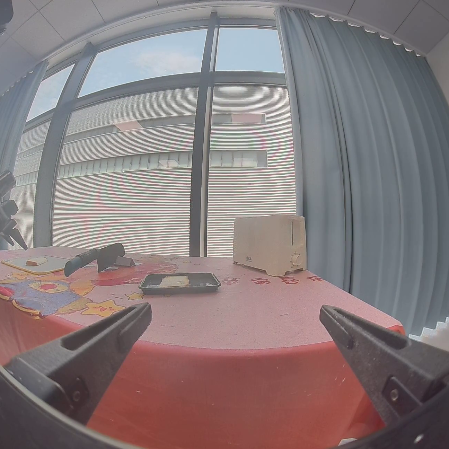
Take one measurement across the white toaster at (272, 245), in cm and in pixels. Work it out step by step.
True size ≈ 23.5 cm
Opposite edges: (233, 245), (306, 245)
Apparent size = 306 - 233 = 73 px
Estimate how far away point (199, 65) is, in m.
1.17
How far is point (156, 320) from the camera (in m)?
0.21
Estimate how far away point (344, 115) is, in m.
0.92
